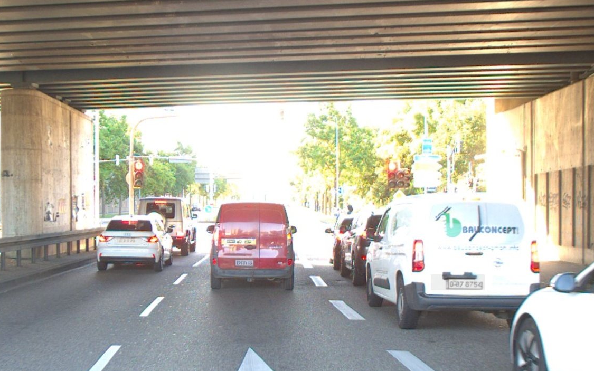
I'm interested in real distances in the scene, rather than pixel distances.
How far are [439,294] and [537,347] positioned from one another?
3.90 m

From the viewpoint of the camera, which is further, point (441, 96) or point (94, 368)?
point (441, 96)

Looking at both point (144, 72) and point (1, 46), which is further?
point (144, 72)

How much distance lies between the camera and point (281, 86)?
1070 inches

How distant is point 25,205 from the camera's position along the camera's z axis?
24219mm

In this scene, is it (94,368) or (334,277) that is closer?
(94,368)

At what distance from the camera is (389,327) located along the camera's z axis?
12.2 meters

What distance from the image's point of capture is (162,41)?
18955 millimetres

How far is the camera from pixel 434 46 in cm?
2019

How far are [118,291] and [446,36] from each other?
8.85 m

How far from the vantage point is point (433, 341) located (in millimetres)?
11055

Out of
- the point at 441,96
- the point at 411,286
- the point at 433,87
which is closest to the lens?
the point at 411,286

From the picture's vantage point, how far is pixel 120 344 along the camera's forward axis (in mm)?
9910

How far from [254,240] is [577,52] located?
11.2m

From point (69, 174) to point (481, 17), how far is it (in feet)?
52.6

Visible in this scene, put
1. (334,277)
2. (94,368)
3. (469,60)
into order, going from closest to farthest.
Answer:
(94,368), (334,277), (469,60)

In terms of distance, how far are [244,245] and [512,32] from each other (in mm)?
7339

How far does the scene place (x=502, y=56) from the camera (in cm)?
2375

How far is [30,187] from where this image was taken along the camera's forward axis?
79.8 ft

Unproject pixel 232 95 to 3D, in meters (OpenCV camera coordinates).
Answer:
(-2.18, -2.87, 28.53)

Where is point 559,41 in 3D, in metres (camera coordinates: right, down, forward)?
(5.91, -3.10, 20.02)

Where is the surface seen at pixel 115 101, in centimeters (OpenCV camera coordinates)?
(-644, -285, 2992)

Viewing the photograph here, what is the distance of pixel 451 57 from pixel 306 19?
7703 millimetres
